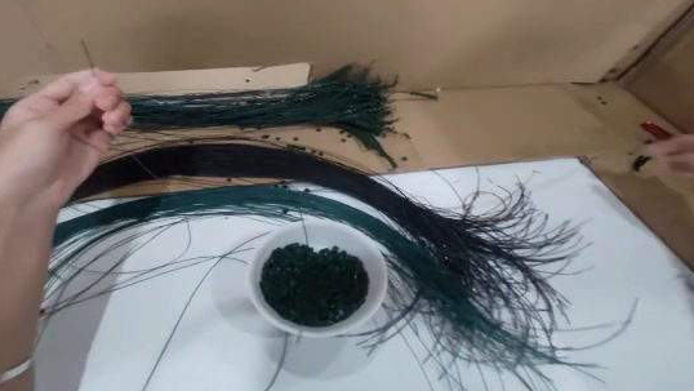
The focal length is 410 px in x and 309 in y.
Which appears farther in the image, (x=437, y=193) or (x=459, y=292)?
(x=437, y=193)

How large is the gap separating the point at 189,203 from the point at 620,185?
0.520 metres

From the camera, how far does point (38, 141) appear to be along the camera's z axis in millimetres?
238

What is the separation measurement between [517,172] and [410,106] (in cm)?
17.8

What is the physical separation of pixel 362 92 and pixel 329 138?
0.300 feet

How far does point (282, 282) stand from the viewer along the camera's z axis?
403 mm

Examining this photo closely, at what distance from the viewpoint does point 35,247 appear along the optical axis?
0.875 ft

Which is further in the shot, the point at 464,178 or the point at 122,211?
the point at 464,178

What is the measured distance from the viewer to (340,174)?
48.9 cm

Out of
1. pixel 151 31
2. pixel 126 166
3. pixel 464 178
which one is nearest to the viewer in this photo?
pixel 151 31

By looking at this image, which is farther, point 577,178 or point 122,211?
point 577,178

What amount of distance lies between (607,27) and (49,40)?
69.3 cm

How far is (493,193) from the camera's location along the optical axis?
51.7 cm

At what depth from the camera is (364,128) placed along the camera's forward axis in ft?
1.705

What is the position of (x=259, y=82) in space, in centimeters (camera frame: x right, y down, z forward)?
(-13.2, -22.1, 57.8)

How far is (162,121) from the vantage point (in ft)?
1.609

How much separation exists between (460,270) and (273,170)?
0.235 m

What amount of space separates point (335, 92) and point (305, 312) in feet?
1.039

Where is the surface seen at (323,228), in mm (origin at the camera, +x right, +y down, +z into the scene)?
(-25, 39, 433)

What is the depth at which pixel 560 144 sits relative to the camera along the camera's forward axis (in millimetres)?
574

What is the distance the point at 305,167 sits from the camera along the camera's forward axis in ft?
1.604

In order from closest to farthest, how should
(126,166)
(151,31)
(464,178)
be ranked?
(151,31) → (126,166) → (464,178)

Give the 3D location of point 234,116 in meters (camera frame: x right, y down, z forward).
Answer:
(-0.145, -0.130, 0.504)
